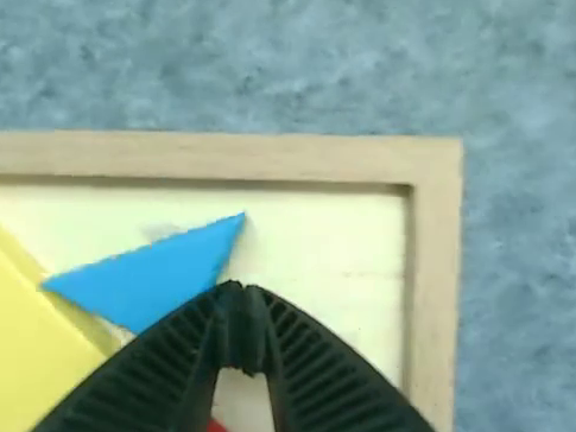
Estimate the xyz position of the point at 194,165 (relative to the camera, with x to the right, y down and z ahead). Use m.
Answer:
(-0.021, -0.011, 0.120)

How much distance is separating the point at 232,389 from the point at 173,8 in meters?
0.087

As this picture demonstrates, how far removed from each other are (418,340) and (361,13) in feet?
0.237

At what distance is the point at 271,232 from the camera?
0.122m

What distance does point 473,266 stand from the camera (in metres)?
0.121

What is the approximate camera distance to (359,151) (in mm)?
114

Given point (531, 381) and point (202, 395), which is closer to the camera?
point (202, 395)

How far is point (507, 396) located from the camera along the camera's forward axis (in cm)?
12.6

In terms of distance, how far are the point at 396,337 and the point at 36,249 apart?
0.087 metres

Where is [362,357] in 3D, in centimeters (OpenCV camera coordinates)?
(1.4, 2.6, 10.1)

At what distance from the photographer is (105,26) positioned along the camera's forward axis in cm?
12.0

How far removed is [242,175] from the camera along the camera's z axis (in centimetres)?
11.9

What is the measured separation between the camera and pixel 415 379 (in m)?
0.122

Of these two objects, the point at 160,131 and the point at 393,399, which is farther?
the point at 160,131

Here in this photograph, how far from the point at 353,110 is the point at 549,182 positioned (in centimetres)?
4.4

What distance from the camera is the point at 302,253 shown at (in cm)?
12.2

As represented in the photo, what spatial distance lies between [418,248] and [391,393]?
0.117 feet

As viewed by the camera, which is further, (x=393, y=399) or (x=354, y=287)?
(x=354, y=287)

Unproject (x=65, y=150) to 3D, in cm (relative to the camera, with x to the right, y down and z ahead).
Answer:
(-5.0, -1.5, 12.1)

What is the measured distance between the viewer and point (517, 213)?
118 mm

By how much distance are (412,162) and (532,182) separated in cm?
2.7
